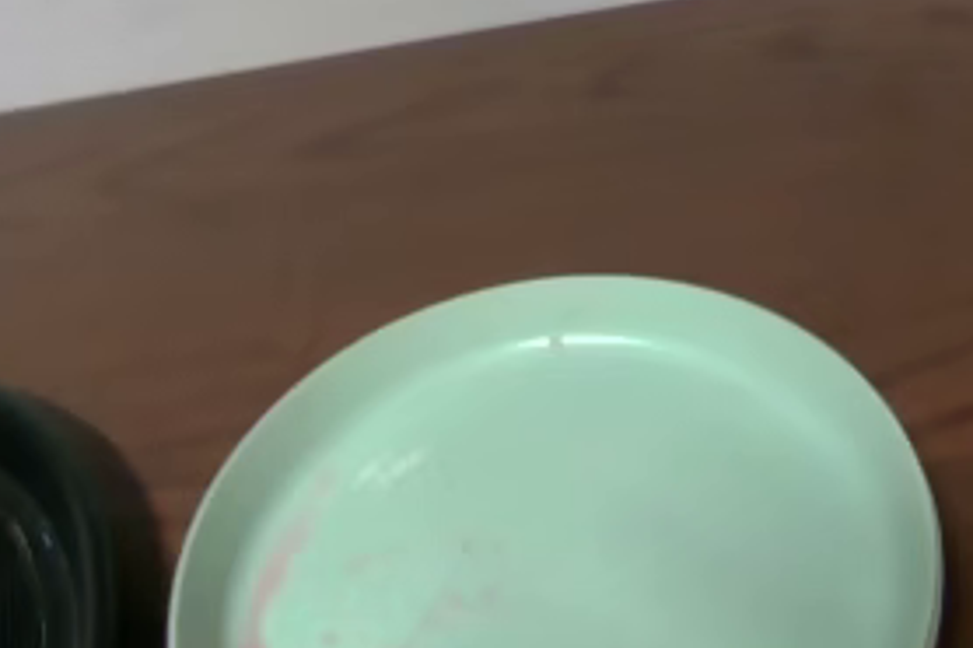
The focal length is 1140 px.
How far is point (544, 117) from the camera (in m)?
0.530
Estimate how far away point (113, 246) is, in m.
0.492
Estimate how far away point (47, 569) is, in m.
0.326
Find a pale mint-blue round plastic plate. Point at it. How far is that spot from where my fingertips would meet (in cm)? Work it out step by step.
Where the fingertips would meet: at (561, 588), depth ≈ 9.5 cm
Pale mint-blue round plastic plate: at (561, 558), depth ≈ 29.9 cm
Ahead = object depth - fingertip depth = 29.9 - 9.5 = 20.4 cm
Right of the fingertips ≈ 0.0 cm
Down from the fingertips ≈ 6.7 cm
Straight-line distance = √(ahead² + right² + down²) = √(20.4² + 0.0² + 6.7²) = 21.5 cm
